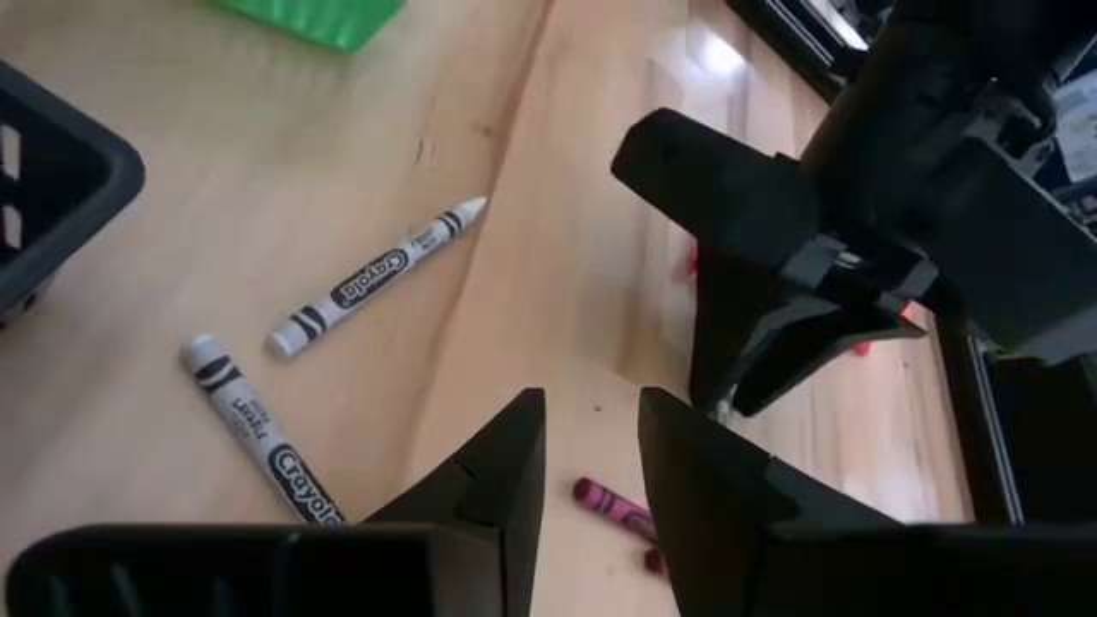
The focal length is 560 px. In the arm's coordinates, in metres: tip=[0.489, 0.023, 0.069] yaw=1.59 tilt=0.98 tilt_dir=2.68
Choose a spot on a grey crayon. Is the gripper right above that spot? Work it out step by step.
Grey crayon: at (314, 319)
Spot straight below the gripper: (440, 467)
Error right in the image ≈ -0.043 m
Error up in the image ≈ 0.034 m
Image right, in the arm's axes = (cos(yaw), sin(yaw)) = (cos(1.59), sin(1.59)) = (-0.019, 1.000)
Image up, in the arm's axes = (-sin(yaw), cos(yaw)) = (-1.000, -0.019)
Move = error right × image right + error up × image up = -0.043 × (-0.019, 1.000) + 0.034 × (-1.000, -0.019) = (-0.033, -0.044) m
New position = tip + move = (0.489, 0.023) + (-0.033, -0.044) = (0.456, -0.021) m
Length of the move = √((-0.033)² + (-0.044)²) = 0.055 m
Lined up (within 0.02 m)? 0.055 ≥ 0.02, so no
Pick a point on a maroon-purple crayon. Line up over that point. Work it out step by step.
Maroon-purple crayon: at (595, 497)
Spot straight below the gripper: (440, 467)
Error right in the image ≈ 0.054 m
Error up in the image ≈ -0.004 m
Image right, in the arm's axes = (cos(yaw), sin(yaw)) = (cos(1.59), sin(1.59)) = (-0.019, 1.000)
Image up, in the arm's axes = (-sin(yaw), cos(yaw)) = (-1.000, -0.019)
Move = error right × image right + error up × image up = 0.054 × (-0.019, 1.000) + (-0.004) × (-1.000, -0.019) = (0.003, 0.054) m
New position = tip + move = (0.489, 0.023) + (0.003, 0.054) = (0.492, 0.077) m
Length of the move = √(0.003² + 0.054²) = 0.054 m
Lined up to begin with (within 0.02 m)? 0.054 ≥ 0.02, so no
